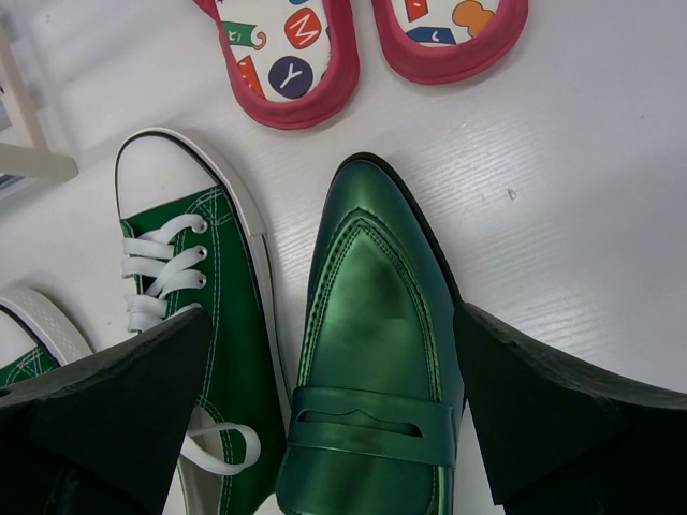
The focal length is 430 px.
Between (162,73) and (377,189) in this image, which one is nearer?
(377,189)

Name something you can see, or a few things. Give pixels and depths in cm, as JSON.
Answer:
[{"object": "loafer", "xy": [377, 343], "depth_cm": 22.6}, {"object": "green sneaker", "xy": [238, 333], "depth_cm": 26.4}]

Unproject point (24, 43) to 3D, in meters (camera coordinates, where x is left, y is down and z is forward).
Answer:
(0.248, -0.168, 0.324)

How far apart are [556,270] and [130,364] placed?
24.6cm

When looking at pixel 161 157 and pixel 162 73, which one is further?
pixel 162 73

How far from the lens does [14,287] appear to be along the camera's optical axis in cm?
33.9

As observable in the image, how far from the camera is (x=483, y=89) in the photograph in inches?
10.39

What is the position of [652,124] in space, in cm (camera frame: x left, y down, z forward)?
(-18.1, -8.0, 24.7)

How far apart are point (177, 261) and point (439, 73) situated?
19.0 cm

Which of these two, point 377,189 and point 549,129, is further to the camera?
point 549,129

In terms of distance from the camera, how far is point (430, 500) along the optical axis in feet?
0.708

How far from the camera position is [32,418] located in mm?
66

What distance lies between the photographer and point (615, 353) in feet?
0.847

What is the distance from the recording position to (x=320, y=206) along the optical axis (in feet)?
0.946

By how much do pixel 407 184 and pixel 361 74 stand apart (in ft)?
0.257

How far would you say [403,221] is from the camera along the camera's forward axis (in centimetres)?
23.2

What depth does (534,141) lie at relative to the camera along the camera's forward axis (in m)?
0.260

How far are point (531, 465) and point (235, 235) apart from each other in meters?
0.222
